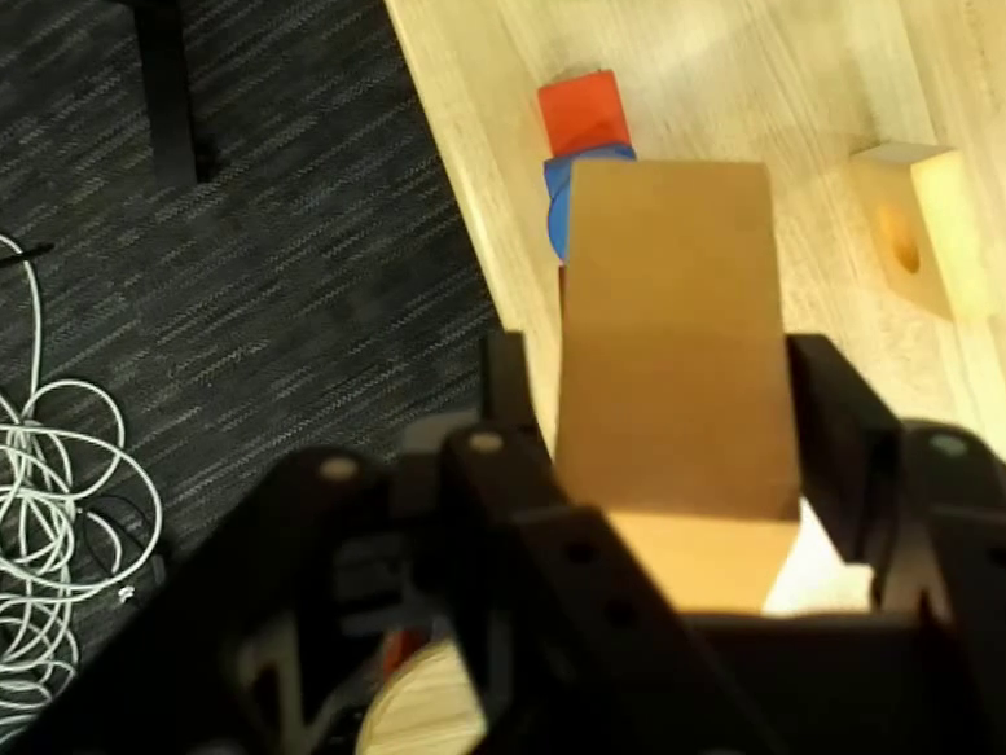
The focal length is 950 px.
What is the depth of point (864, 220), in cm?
48.7
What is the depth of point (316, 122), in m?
1.439
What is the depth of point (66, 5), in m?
1.414
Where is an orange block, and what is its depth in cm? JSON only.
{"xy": [581, 109], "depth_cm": 44.3}
